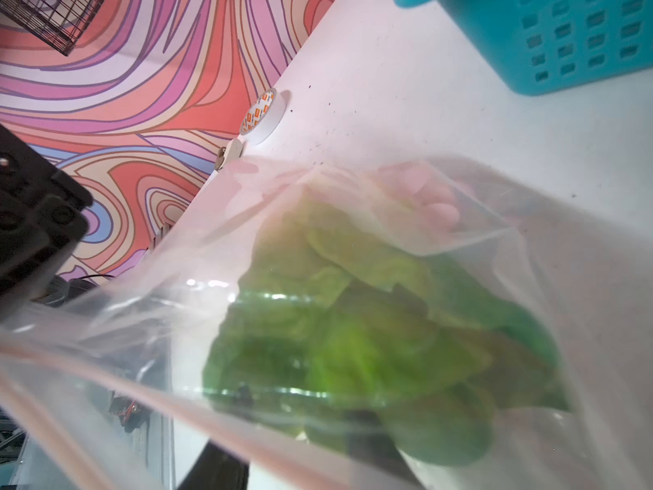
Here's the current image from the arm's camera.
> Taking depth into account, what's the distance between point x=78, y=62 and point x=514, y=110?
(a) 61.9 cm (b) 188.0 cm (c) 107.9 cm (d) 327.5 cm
a
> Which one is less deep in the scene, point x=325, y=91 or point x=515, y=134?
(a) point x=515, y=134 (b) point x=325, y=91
a
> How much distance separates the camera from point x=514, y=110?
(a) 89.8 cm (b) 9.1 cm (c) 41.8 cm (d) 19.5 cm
d
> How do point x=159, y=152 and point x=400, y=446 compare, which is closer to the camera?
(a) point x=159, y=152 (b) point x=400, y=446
b
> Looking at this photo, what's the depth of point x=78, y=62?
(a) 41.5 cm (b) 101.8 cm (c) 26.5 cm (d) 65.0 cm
a
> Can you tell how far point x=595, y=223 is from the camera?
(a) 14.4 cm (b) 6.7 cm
a
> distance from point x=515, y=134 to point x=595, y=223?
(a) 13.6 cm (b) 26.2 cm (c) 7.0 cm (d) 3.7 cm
c
